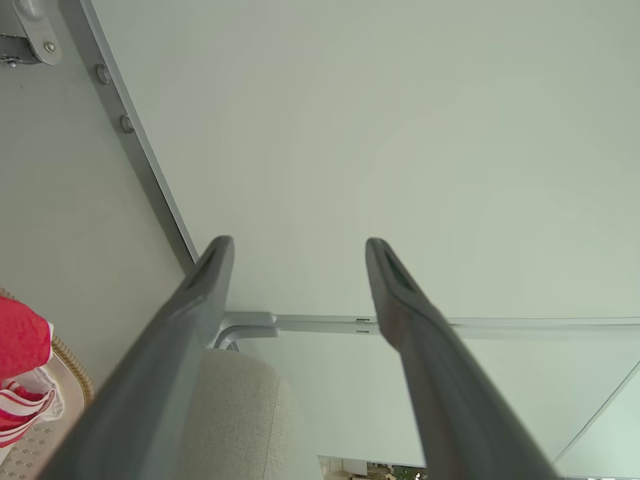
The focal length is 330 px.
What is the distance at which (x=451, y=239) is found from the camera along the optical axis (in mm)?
706

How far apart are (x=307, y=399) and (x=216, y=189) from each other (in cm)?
90.4

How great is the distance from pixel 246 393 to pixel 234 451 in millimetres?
97

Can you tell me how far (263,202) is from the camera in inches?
26.97

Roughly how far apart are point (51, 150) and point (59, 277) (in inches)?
8.36

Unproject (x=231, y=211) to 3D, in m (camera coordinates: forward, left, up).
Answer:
(0.708, 0.198, 0.065)

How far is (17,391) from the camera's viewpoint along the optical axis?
1.078 feet

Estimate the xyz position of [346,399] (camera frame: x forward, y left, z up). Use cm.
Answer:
(119.2, -9.5, -57.3)

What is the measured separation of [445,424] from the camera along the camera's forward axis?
6.0 cm

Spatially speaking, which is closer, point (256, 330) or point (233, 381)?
point (233, 381)

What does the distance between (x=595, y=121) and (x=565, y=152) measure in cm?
5.9

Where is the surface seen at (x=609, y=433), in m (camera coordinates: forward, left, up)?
(1.137, -0.978, -0.655)

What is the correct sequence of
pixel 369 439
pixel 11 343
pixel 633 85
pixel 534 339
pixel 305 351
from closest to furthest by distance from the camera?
pixel 11 343 → pixel 633 85 → pixel 534 339 → pixel 305 351 → pixel 369 439

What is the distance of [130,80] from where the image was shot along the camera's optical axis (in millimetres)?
538

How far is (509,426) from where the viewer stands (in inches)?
2.24

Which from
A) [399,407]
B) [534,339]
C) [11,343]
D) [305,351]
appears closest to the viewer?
[11,343]

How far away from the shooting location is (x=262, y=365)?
0.663 metres

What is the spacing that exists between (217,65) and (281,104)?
125 millimetres

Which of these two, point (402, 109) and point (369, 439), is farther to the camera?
point (369, 439)

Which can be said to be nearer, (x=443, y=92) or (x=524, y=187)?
(x=443, y=92)

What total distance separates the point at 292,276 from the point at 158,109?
1.581 feet

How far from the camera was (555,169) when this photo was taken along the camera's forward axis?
0.580 metres

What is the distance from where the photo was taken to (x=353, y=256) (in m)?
0.763
